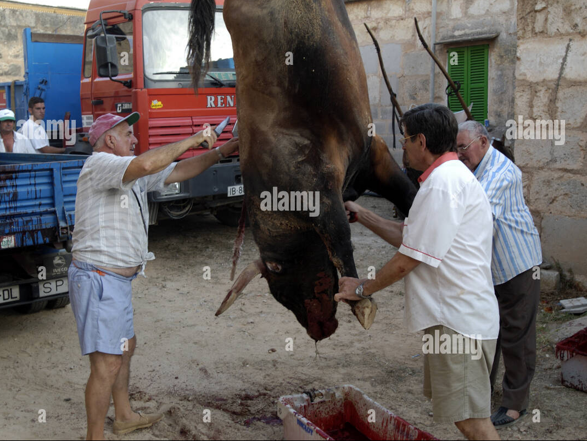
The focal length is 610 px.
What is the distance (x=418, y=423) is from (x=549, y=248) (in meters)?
2.92

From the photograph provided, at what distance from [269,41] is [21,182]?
3.07 m

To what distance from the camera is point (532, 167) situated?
583 cm

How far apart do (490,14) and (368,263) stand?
508 cm

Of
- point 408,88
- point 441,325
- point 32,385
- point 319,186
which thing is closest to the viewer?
point 319,186

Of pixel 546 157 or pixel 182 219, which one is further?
pixel 182 219

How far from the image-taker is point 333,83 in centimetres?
221

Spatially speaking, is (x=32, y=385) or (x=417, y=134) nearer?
(x=417, y=134)

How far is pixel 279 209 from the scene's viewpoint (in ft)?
7.20

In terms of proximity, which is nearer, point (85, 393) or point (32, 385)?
point (85, 393)

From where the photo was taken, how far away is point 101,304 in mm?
3089

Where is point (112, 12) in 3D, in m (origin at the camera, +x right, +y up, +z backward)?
(-2.07, 2.37, -7.02)

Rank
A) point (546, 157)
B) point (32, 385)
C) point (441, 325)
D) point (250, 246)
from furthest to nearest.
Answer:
1. point (250, 246)
2. point (546, 157)
3. point (32, 385)
4. point (441, 325)

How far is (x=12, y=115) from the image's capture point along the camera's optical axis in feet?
23.5

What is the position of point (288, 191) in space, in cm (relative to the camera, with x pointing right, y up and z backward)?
(-2, 10, -214)

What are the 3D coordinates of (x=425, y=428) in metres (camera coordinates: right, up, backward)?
(0.77, -1.21, -3.57)

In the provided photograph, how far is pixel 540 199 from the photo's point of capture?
5817 millimetres

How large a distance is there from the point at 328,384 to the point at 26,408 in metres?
1.98

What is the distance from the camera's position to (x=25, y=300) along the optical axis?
4.80 meters

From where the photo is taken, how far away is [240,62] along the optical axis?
7.25 feet

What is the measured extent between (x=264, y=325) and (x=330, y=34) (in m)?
3.68

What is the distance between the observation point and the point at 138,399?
158 inches

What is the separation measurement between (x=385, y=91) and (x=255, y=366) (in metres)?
7.85
